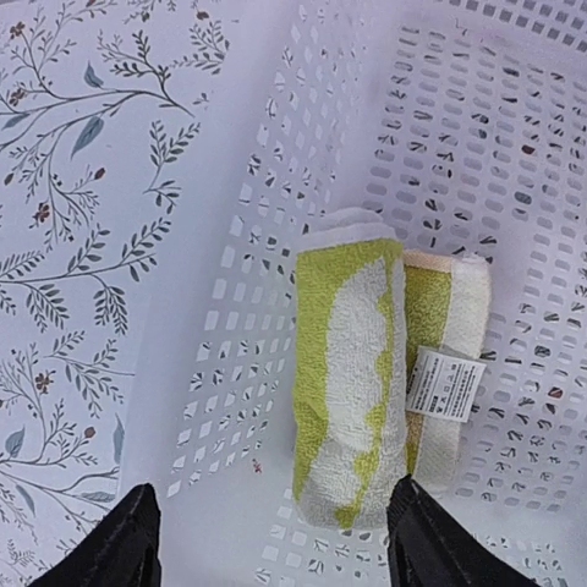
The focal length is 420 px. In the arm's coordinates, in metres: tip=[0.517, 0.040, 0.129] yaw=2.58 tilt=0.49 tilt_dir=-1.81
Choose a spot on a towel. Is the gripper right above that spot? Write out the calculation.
Towel: pixel (349, 388)
Spot straight below the gripper: (304, 418)
Offset right in the image ≈ 0.018 m
Offset up in the image ≈ 0.016 m
Image right, in the arm's axes = (cos(yaw), sin(yaw)) = (cos(2.58), sin(2.58)) = (-0.846, 0.533)
Image up, in the arm's axes = (-sin(yaw), cos(yaw)) = (-0.533, -0.846)
Move = offset right · image right + offset up · image up = 0.018 · (-0.846, 0.533) + 0.016 · (-0.533, -0.846) = (-0.024, -0.004) m
Target = tip + move = (0.517, 0.040) + (-0.024, -0.004) = (0.493, 0.036) m
Distance to move = √((-0.024)² + (-0.004)²) = 0.024 m
Lined up (within 0.02 m)? 0.024 ≥ 0.02, so no
